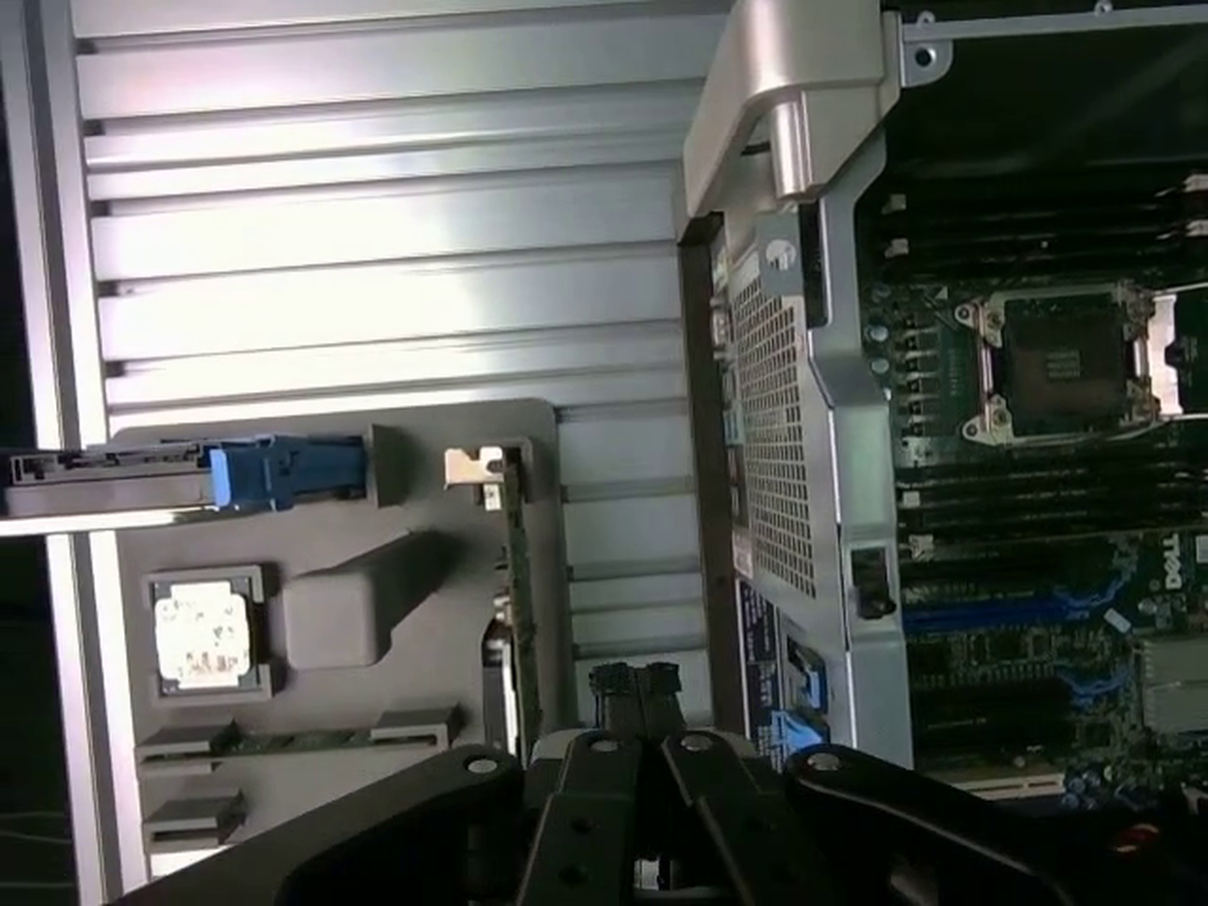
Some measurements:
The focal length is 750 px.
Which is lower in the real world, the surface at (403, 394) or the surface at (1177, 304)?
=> the surface at (403, 394)
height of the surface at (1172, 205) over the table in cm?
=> 2.2 centimeters
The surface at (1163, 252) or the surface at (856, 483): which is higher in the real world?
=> the surface at (856, 483)
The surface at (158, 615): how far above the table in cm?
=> 2.4 centimeters
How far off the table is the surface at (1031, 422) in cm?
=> 1.8 centimeters
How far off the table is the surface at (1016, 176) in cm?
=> 1.9 centimeters
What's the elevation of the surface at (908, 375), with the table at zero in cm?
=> 1.8 centimeters
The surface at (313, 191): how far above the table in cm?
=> 0.0 centimeters
